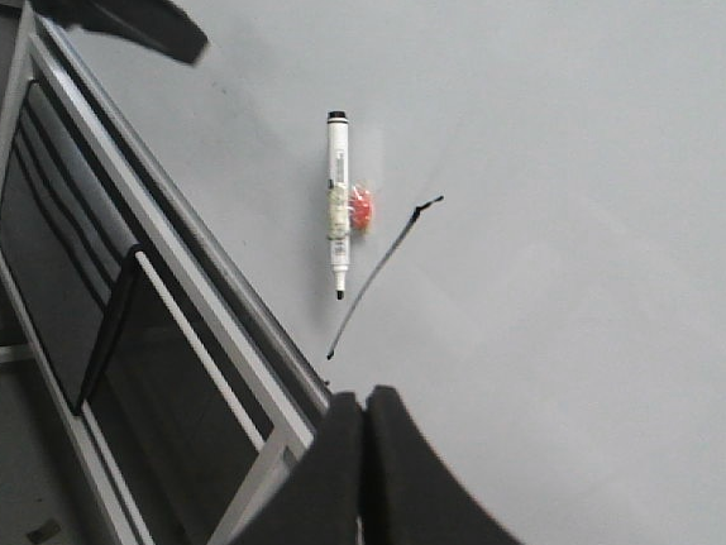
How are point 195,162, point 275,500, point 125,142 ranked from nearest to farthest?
point 275,500, point 195,162, point 125,142

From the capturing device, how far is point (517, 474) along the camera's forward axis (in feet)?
1.262

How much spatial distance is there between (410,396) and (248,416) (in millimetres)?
207

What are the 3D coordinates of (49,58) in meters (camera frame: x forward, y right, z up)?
(0.841, -0.419, 0.287)

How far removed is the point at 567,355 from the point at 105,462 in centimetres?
65.1

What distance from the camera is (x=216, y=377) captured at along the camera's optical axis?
1.994 ft

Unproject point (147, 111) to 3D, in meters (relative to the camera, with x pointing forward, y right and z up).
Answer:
(0.668, -0.230, 0.172)

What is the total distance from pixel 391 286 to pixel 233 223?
0.646ft

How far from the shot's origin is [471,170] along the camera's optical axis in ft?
1.285

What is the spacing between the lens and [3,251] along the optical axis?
3.357 ft

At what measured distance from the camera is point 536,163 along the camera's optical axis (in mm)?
360

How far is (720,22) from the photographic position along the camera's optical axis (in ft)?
0.949

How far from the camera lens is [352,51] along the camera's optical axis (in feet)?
1.496

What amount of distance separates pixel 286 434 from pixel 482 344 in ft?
0.709

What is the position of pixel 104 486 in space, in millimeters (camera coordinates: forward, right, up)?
(780, -320, -265)

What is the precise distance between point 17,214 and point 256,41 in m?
0.617

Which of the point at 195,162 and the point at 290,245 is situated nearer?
the point at 290,245

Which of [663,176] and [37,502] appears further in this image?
[37,502]

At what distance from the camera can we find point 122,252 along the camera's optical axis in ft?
2.350

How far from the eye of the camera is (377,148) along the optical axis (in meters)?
0.446

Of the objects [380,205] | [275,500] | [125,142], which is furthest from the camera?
[125,142]

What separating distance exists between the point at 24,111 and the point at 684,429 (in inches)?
36.86

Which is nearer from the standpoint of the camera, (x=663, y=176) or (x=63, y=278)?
(x=663, y=176)
